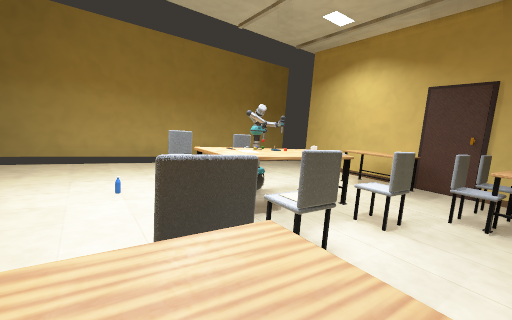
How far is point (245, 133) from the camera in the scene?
359.08 inches

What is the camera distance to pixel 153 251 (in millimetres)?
562

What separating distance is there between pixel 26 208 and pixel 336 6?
5905 mm

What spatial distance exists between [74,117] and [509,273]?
8085 mm

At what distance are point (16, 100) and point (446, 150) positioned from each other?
932.6 cm

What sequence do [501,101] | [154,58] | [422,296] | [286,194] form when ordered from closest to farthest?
[422,296]
[286,194]
[501,101]
[154,58]

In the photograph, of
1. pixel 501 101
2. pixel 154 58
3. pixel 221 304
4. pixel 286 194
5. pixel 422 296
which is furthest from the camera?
pixel 154 58

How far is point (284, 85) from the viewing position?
9.867 metres

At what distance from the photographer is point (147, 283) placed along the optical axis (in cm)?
44.9

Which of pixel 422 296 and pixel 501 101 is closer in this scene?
pixel 422 296

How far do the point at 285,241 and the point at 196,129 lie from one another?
25.313ft

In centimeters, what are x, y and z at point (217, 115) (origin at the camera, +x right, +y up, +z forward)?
(-132.1, 152.7, 836.5)

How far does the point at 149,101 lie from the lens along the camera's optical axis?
707.4 centimetres

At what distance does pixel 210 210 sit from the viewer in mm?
1023

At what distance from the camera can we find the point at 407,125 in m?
5.562

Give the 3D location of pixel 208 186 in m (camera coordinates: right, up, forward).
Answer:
(-0.195, -0.109, 1.002)

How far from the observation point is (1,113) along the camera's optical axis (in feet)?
17.674

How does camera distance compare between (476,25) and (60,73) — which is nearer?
(476,25)

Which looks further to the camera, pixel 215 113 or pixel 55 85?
pixel 215 113

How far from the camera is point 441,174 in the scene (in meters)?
4.984

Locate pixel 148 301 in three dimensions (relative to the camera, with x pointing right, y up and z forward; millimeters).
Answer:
(-178, -235, 404)

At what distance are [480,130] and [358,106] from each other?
263.3 cm

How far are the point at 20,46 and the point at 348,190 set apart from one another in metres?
7.699
